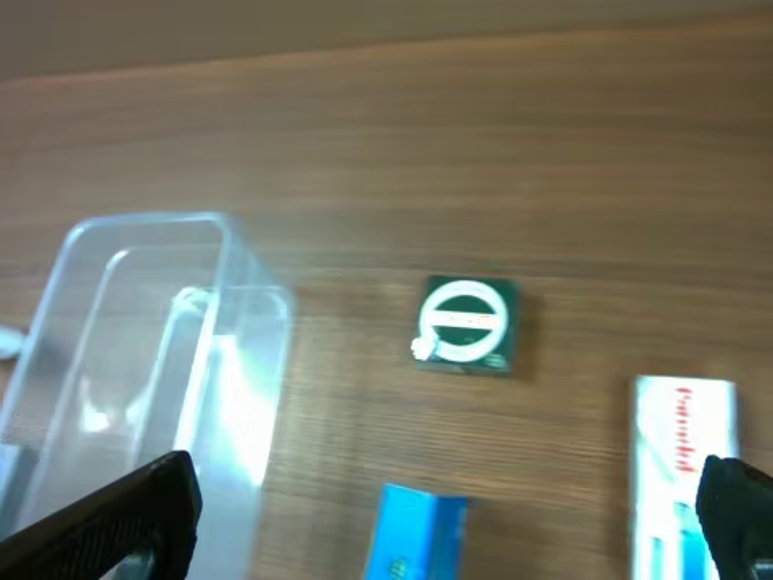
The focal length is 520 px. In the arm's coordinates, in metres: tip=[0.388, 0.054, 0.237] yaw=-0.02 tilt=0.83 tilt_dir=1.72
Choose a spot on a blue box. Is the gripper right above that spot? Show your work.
Blue box: at (419, 529)
Spot straight below the gripper: (534, 496)
Error right in the picture ≈ -0.052 m
Error up in the picture ≈ -0.016 m
Picture right, in the arm's axes = (cos(yaw), sin(yaw)) = (cos(-0.02), sin(-0.02)) = (1.000, -0.020)
Picture up, in the arm's axes = (-sin(yaw), cos(yaw)) = (0.020, 1.000)
Move = error right · picture right + error up · picture up = -0.052 · (1.000, -0.020) + (-0.016) · (0.020, 1.000) = (-0.052, -0.015) m
Target = tip + move = (0.388, 0.054) + (-0.052, -0.015) = (0.336, 0.039) m
Distance to move = √((-0.052)² + (-0.015)²) = 0.054 m
Lined up (within 0.02 m)? 0.054 ≥ 0.02, so no
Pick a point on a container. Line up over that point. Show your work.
Container: at (150, 372)
Spot straight below the gripper: (534, 496)
Error right in the picture ≈ -0.297 m
Error up in the picture ≈ 0.087 m
Picture right, in the arm's axes = (cos(yaw), sin(yaw)) = (cos(-0.02), sin(-0.02)) = (1.000, -0.020)
Picture up, in the arm's axes = (-sin(yaw), cos(yaw)) = (0.020, 1.000)
Move = error right · picture right + error up · picture up = -0.297 · (1.000, -0.020) + 0.087 · (0.020, 1.000) = (-0.295, 0.093) m
Target = tip + move = (0.388, 0.054) + (-0.295, 0.093) = (0.093, 0.147) m
Distance to move = √((-0.295)² + 0.093²) = 0.309 m
Lined up before moving (within 0.02 m)? 0.309 ≥ 0.02, so no
